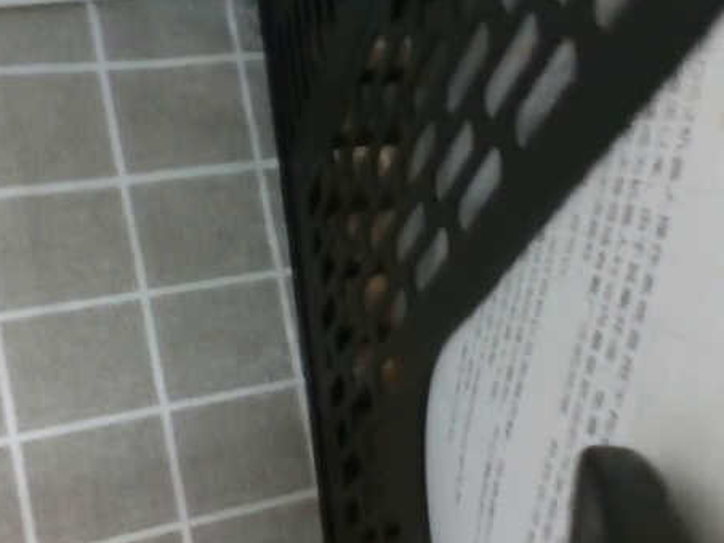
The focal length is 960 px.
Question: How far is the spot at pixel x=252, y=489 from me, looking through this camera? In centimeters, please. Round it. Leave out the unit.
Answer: 37

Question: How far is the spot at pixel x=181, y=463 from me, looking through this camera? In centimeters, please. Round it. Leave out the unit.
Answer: 36

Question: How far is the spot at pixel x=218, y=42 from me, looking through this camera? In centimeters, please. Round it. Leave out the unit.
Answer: 39

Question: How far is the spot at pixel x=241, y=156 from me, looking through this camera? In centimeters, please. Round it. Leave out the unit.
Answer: 39

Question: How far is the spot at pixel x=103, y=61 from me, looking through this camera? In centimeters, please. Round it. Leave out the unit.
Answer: 37

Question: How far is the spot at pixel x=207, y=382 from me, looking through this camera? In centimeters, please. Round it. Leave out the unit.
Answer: 37

